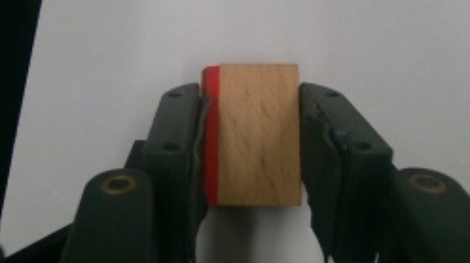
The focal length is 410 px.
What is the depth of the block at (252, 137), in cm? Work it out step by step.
True size ≈ 3.0 cm
Edge pixels: (252, 65), (252, 205)
Size in pixels = 205 − 65 = 140 px
Depth = focal length × true size ÷ size in pixels = 410 × 3.0 ÷ 140 = 8.8 cm
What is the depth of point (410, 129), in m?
0.12
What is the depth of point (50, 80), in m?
0.12
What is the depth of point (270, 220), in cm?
11.1
